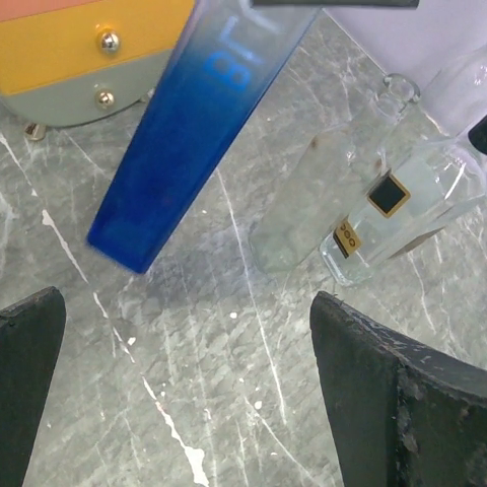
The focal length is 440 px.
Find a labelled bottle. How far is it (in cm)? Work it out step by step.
Pixel: (433, 188)
Edges: (419, 144), (464, 212)
Size in pixels = √((464 − 419)² + (212 − 144)²) = 82 px
Physical size ≈ 7.1 cm
Distance = focal length × physical size / size in pixels = 440 × 7.1 / 82 = 38.1 cm
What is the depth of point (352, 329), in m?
0.11
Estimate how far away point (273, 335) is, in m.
0.48
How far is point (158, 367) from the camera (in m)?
0.43
